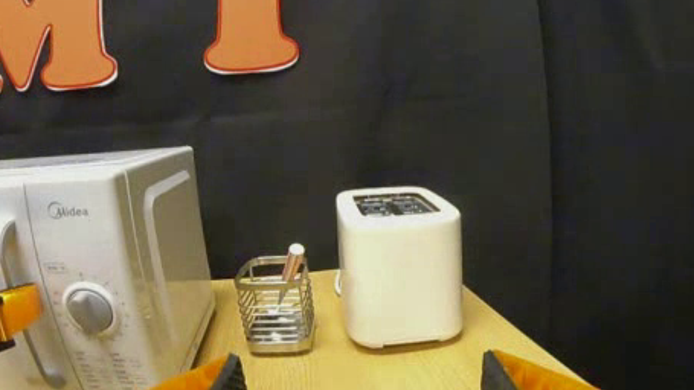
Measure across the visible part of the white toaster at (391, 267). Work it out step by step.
True span ≈ 11.7 cm
Endpoints: (340, 269), (462, 266)
Span in the image = √((462 − 340)² + (269 − 266)²) = 122 px
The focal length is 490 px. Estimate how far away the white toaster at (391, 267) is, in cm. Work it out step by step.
Distance from the camera = focal length × true span ÷ span in the image = 490 × 11.7 ÷ 122 = 47.0 cm
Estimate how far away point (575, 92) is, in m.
0.770
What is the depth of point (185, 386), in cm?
12.3
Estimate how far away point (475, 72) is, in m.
0.807
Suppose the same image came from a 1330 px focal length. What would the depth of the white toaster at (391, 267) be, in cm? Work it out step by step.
Distance from the camera = focal length × true span ÷ span in the image = 1330 × 11.7 ÷ 122 = 127.5 cm
